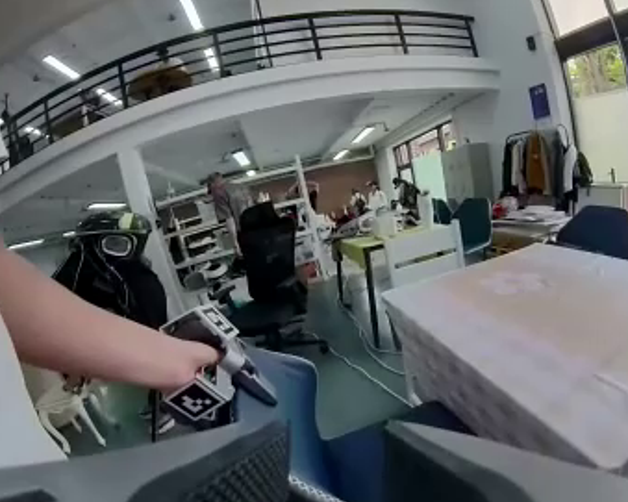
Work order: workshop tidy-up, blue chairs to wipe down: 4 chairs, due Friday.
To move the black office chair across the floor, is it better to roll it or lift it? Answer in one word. Roll
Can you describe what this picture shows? It shows a busy workshop-like room with a railed upper level, tables, chairs, shelves and a few people in the background, with an arm and a marker-covered device in front.
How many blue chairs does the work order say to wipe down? 4 chairs
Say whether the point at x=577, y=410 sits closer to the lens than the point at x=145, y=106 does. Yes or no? Yes.
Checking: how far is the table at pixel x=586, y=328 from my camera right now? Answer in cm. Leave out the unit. 36
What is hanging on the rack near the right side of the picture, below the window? Several pieces of clothing are hanging there.
